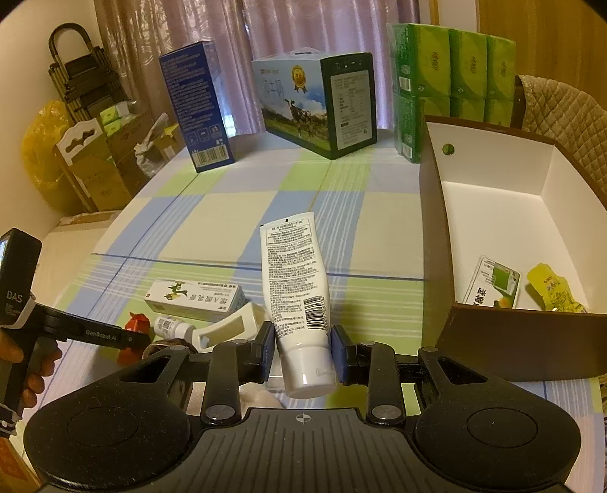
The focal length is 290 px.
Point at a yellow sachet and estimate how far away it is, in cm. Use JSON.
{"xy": [544, 280], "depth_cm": 24.0}
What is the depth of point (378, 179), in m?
0.460
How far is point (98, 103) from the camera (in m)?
1.265
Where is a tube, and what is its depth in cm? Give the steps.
Position in the image: (294, 276)
Opposite edges: (267, 311), (329, 302)
Span in pixels = √((329 - 267)² + (311 - 302)²) = 63 px
True span ≈ 3.3 cm
Distance = focal length · true span / span in pixels = 290 · 3.3 / 63 = 15.2 cm
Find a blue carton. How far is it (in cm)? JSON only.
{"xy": [188, 81], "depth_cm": 43.2}
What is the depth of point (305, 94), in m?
0.471
